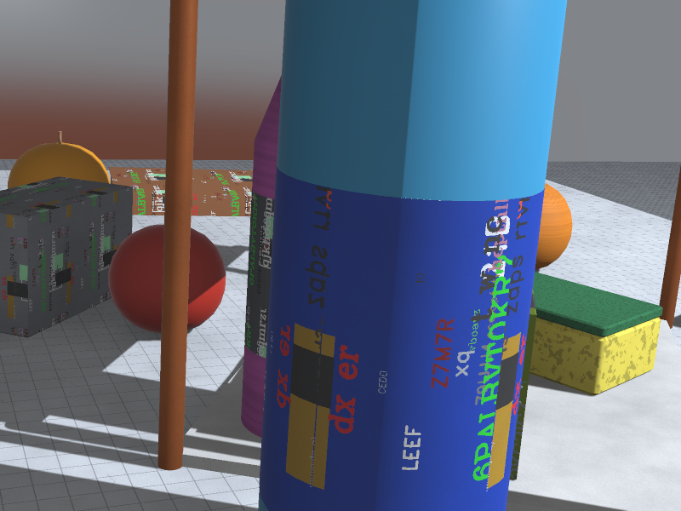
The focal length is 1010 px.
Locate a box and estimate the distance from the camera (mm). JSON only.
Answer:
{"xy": [58, 249], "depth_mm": 621}

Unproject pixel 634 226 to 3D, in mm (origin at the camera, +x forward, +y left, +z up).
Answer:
(1061, -310, 31)

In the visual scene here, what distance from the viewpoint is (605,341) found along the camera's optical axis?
21.69 inches

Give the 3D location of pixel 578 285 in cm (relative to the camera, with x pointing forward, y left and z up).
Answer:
(62.9, -14.8, -1.9)

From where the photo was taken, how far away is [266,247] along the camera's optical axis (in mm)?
456

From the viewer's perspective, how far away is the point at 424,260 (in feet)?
0.968

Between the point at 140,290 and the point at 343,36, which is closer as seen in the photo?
the point at 343,36

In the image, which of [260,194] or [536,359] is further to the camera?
[536,359]

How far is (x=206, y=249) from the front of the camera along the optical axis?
614 millimetres

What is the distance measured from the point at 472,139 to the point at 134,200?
69.4 cm

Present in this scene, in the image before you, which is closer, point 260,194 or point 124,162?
point 260,194

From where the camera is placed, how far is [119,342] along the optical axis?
608 millimetres

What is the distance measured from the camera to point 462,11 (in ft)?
0.914

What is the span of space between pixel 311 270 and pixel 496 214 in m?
0.058

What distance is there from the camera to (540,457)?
0.477 metres

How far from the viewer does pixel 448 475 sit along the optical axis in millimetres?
316

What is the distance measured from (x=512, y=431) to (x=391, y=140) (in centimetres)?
11.1
